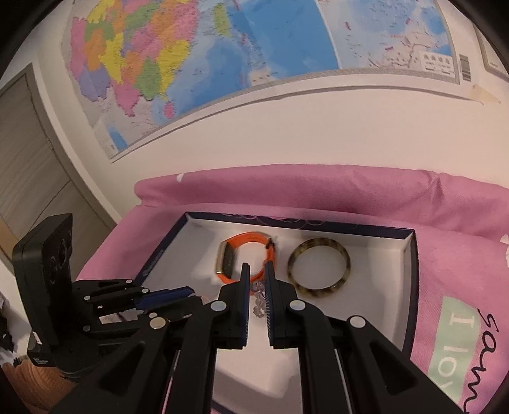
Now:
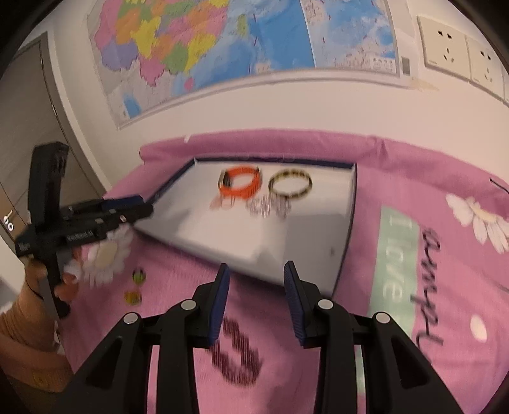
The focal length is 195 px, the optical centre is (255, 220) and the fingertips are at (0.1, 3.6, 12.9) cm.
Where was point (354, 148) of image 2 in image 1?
[402, 192]
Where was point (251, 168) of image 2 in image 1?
[261, 237]
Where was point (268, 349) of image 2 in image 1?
out of view
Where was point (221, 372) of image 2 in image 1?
out of view
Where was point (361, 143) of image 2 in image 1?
[411, 183]
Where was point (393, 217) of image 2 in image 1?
[455, 315]
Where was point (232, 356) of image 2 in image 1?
out of view
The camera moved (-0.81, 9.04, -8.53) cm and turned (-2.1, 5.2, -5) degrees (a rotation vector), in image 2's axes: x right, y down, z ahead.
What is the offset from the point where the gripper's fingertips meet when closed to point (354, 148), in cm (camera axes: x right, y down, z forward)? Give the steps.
Same point in image 1: (402, 192)
Lens distortion: too large to triangulate
Depth by eye ≈ 27.1 cm
Right of the camera ≈ 15.9 cm
Down from the camera ≈ -11.6 cm
Offset = (right, down, depth) - fingertips = (15.9, -11.6, 27.1) - (0.1, 3.6, 12.9) = (15.8, -15.2, 14.2) cm
Between the fingers? no
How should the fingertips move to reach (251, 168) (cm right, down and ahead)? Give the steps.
Same point in image 1: (261, 237)
Lens distortion: small
Without the rotation = (261, 237) rotated by (2.1, -5.2, 5) degrees = (242, 230)
Parallax in y = 230 - 168 = 62 px
Pixels from centre = 230 - 220 = 10 px
Depth = (focal length · move down - pixels from centre · move ahead) / parallax = (195 · 9.04 - 10 · (-8.53)) / 62 = (1762.8 - (-85.3)) / 62 = 1848.1 / 62 = 29.8 cm
Right of the camera ≈ -0.6 cm
Down from the camera ≈ -8.1 cm
Offset = (right, down, depth) - fingertips = (-0.6, -8.1, 29.8) - (0.1, 3.6, 12.9) = (-0.7, -11.7, 16.9) cm
Between the fingers? no
